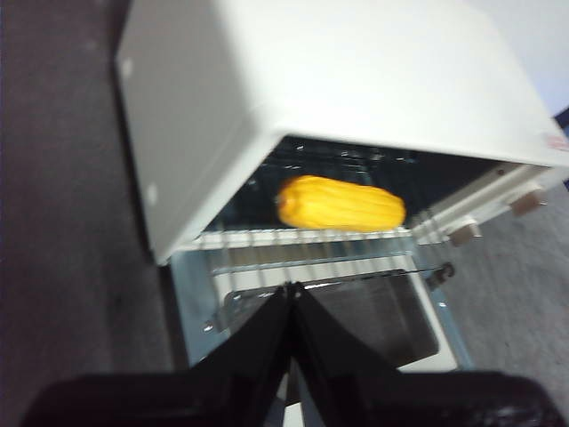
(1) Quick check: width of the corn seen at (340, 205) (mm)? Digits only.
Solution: 36
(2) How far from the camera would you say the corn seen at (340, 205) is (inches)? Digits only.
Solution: 11.3
